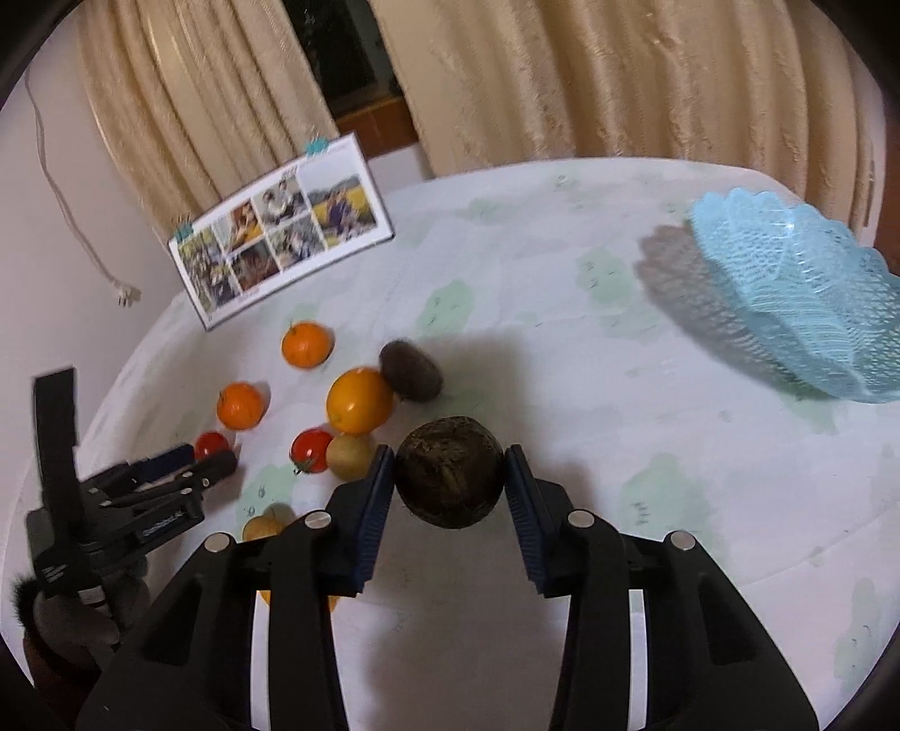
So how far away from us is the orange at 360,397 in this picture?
0.180 meters

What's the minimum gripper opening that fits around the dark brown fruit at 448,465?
0.039 meters

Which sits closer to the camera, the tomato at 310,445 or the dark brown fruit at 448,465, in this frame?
the dark brown fruit

